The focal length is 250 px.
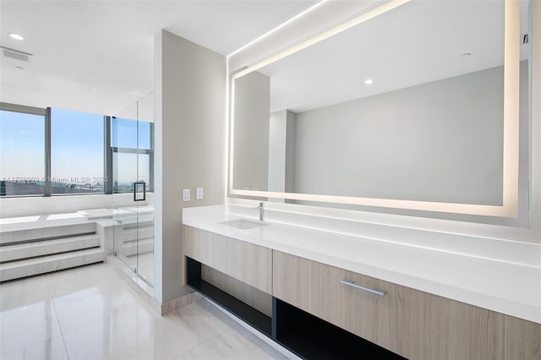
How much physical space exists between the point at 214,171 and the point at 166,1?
144cm

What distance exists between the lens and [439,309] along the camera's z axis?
96 cm

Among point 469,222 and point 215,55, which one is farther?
point 215,55

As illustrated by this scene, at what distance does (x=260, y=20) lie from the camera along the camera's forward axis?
1995 mm

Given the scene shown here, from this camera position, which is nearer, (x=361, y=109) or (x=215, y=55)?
(x=361, y=109)

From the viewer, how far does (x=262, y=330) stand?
5.48ft

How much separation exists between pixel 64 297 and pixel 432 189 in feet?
11.6

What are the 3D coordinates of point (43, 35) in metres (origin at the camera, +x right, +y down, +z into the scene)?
(-2.01, -1.28, 2.19)

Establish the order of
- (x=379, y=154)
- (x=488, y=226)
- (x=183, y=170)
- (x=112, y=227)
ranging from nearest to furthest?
1. (x=488, y=226)
2. (x=379, y=154)
3. (x=183, y=170)
4. (x=112, y=227)

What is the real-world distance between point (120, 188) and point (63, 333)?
1.88 m

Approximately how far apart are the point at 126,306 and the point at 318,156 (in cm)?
235

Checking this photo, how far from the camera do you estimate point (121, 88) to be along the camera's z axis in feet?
11.2

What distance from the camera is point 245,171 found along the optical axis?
2521 millimetres

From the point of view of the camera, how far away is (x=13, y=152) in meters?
4.37

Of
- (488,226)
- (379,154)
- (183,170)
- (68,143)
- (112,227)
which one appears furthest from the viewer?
(68,143)

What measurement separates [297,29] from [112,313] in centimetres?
302

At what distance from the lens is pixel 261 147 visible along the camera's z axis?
2.34m

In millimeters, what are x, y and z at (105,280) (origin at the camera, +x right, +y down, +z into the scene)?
(-2058, 1247, 3070)

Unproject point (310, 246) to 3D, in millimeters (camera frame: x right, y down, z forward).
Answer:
(235, 388, 1441)

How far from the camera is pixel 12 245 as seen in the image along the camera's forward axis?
11.2ft

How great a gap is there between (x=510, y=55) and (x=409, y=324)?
1.36 meters

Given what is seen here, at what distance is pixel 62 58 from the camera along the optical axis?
2600 millimetres

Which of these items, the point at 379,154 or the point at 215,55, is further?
the point at 215,55
